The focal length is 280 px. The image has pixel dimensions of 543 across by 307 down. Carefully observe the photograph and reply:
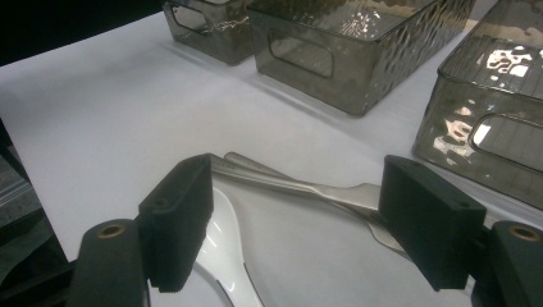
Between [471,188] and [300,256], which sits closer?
[300,256]

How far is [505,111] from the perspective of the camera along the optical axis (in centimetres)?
16.3

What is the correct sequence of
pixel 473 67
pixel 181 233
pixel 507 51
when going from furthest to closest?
pixel 507 51
pixel 473 67
pixel 181 233

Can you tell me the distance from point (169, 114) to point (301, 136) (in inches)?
5.82

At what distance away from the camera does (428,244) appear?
76 millimetres

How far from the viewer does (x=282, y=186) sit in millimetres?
218

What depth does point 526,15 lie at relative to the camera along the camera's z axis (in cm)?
32.5

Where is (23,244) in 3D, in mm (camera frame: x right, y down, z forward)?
(-268, 99, 300)

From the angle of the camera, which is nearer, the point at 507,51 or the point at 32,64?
the point at 507,51

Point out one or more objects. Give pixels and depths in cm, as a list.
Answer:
- spoon (220, 236): 19.7 cm
- knife (288, 183): 21.8 cm

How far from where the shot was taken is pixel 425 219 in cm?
7.7

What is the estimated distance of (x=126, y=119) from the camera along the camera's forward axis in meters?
0.304

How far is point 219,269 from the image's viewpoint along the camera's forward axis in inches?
7.13

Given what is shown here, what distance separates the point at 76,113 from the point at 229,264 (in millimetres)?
268

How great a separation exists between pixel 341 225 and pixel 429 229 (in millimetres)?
124

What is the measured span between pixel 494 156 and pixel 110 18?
693mm

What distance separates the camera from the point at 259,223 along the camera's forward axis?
0.665 ft

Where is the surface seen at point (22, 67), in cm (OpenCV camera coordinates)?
(-37.0, -12.9, 41.2)
